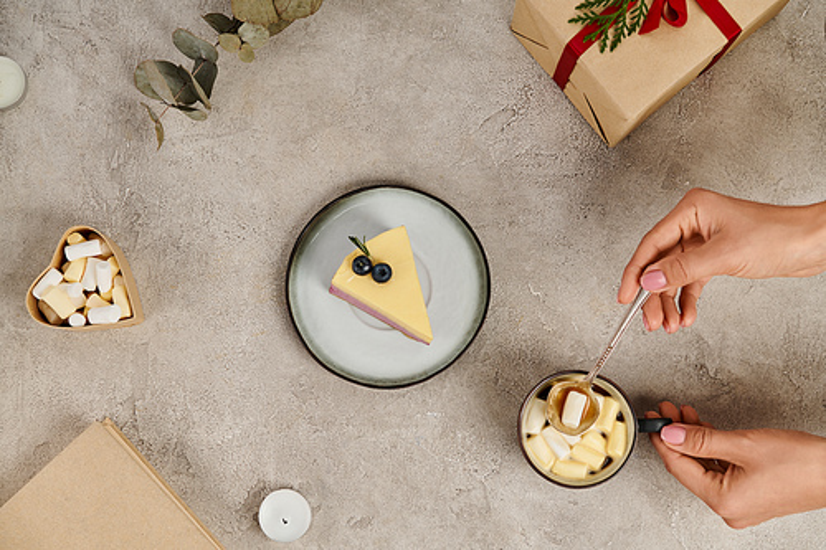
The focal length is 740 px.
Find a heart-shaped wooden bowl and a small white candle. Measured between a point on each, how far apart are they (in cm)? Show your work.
Heart-shaped wooden bowl: pixel (124, 273), depth ≈ 58.2 cm
Small white candle: pixel (284, 516), depth ≈ 60.6 cm
Difference in the image plane ≈ 23.3 cm
Depth difference = 60.6 − 58.2 = 2.4 cm
Total distance = √(difference in the image plane² + depth difference²) = √(23.3² + 2.4²) = 23.4 cm
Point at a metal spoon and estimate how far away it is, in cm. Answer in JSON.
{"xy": [588, 379], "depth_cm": 58.7}
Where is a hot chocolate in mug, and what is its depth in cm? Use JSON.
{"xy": [585, 446], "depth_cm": 58.6}
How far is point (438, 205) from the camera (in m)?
0.604
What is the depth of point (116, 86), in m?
0.623
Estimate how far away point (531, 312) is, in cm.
62.3
